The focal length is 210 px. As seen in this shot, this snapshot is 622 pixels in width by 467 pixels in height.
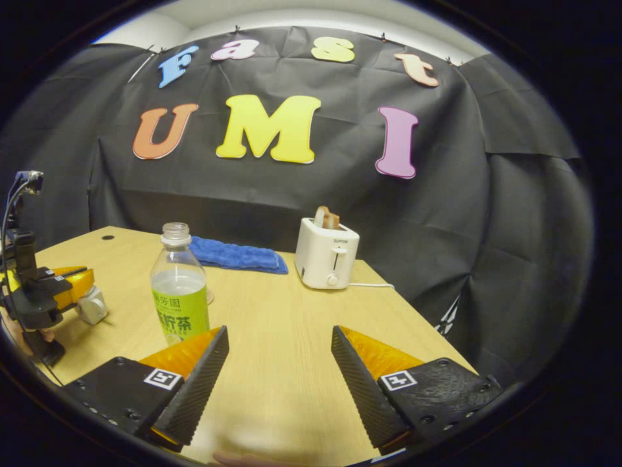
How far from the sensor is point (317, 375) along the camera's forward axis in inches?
8.99

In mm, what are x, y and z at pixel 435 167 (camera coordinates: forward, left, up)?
(606, -445, 263)

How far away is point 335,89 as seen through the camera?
609mm

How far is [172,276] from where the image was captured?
0.164m

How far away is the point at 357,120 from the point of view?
62.3 centimetres

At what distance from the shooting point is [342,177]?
660 mm

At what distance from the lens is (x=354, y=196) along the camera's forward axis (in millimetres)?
674

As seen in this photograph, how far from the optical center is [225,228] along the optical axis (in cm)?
70.8

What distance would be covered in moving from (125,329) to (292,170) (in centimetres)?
67.1

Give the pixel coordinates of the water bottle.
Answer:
(179, 285)

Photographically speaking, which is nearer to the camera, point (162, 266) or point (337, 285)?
point (162, 266)

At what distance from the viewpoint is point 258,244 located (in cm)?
73.0

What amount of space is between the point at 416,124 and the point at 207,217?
0.863 metres

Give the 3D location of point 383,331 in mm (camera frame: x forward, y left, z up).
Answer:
(353, -151, -214)

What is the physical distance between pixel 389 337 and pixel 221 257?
19.18 inches

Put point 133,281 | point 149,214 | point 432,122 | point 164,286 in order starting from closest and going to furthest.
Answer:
1. point 164,286
2. point 133,281
3. point 432,122
4. point 149,214

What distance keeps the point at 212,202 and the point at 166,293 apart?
0.598 m

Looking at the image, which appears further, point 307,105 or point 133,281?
point 307,105
